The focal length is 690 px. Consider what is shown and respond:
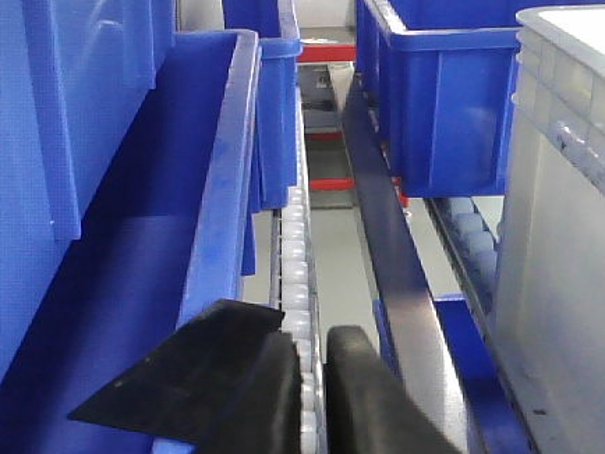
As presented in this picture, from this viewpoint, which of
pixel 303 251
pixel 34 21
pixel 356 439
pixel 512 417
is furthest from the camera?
pixel 303 251

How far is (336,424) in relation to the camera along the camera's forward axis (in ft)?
0.34

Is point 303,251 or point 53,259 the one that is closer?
point 53,259

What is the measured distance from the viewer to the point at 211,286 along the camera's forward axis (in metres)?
0.25

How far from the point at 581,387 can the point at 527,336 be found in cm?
8.3

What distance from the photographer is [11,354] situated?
24.5cm

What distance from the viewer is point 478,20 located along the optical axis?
104.9cm

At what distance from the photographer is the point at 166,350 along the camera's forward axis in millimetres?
218

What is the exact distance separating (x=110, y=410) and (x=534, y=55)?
307 millimetres

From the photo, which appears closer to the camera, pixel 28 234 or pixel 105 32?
pixel 28 234

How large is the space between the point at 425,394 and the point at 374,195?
28.6 centimetres

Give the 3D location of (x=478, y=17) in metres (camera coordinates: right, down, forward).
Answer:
(0.269, -0.321, 1.047)

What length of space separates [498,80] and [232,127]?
343mm

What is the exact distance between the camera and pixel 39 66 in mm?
250

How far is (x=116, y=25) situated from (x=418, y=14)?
749 mm

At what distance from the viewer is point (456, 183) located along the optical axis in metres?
0.69

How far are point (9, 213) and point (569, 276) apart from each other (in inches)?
11.05

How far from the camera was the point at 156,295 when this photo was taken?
0.52 m

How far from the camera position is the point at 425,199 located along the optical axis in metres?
0.72

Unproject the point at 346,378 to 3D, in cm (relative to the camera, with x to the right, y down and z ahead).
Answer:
(0.6, 2.1, 9.9)

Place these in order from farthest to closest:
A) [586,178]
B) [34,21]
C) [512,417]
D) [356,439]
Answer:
1. [512,417]
2. [586,178]
3. [34,21]
4. [356,439]

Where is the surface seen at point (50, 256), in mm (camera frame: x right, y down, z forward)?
(-101, 12, 279)
